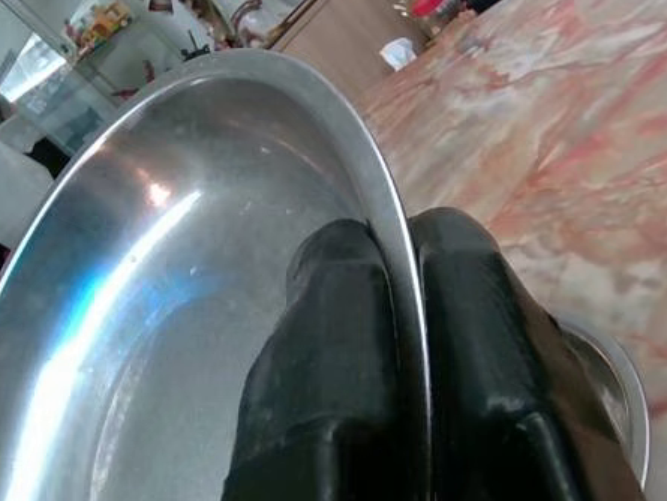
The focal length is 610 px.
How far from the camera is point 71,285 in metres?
0.20

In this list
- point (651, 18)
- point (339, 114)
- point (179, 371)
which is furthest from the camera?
point (651, 18)

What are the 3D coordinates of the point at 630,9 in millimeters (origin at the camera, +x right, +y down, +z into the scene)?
(248, -201, 476)

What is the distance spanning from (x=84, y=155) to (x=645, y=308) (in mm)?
229

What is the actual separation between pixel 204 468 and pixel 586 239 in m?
0.24

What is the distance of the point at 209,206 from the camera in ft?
0.58

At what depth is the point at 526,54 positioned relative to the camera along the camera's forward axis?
0.58 m

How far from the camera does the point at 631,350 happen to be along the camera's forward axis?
243 mm

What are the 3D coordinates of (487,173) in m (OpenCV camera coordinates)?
(0.119, -0.059, 0.451)

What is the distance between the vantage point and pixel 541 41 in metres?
0.58

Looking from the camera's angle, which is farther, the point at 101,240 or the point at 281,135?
the point at 101,240

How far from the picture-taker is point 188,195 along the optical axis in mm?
183

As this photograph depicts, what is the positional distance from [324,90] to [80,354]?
0.458 ft

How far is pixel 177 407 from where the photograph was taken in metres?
0.17

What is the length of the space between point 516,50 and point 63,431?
1.851 feet

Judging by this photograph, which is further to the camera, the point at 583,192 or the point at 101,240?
the point at 583,192

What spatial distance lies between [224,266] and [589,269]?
20.7 centimetres

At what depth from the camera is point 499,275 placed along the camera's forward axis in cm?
7.2

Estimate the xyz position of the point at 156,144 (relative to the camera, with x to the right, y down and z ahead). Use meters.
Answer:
(-0.051, -0.031, 0.177)

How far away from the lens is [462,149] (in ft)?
1.71

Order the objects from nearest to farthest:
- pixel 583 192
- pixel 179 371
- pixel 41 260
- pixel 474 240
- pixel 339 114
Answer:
pixel 474 240
pixel 339 114
pixel 179 371
pixel 41 260
pixel 583 192

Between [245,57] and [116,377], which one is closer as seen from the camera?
[245,57]

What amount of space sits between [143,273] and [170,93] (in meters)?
0.06
